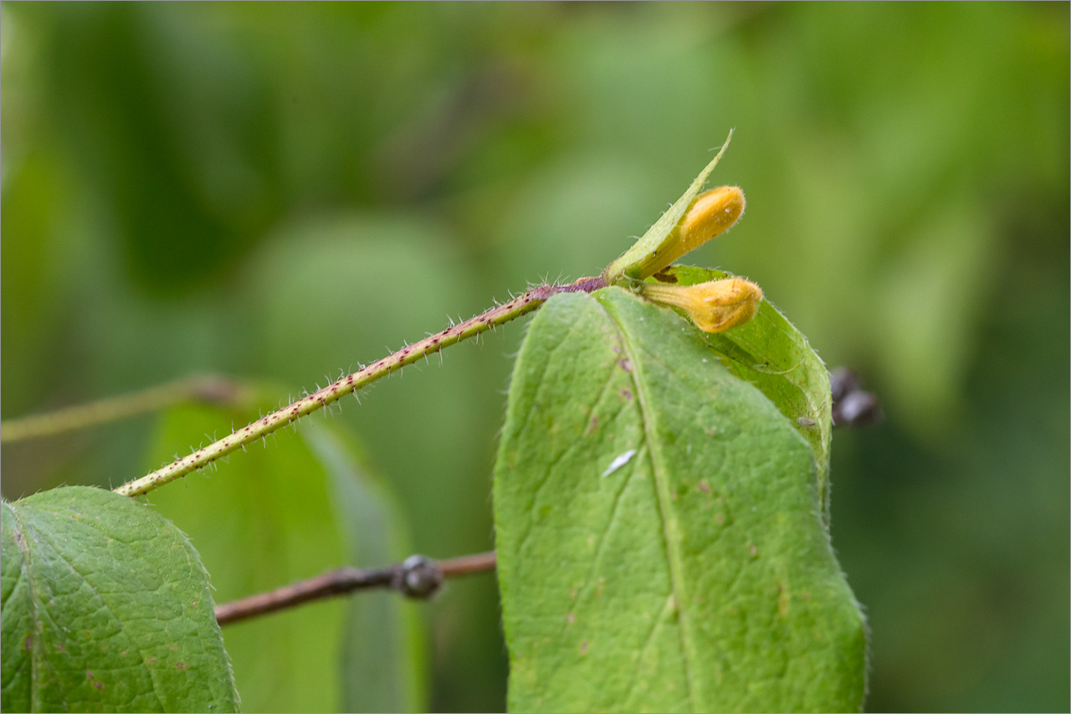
What's the range from the camera to the hairy stem at (359, 381) (cm)? Leave out the unit. 12.6
Estimate depth: the green leaf at (662, 529). Report lengths in cm. Leave out the unit. 11.9
The green leaf at (662, 529) from the hairy stem at (359, 381), distance (cm)? Leave out the unit. 2.8
Between point (569, 603) and point (86, 541), how far is it (cm)? Leave out the unit. 4.0
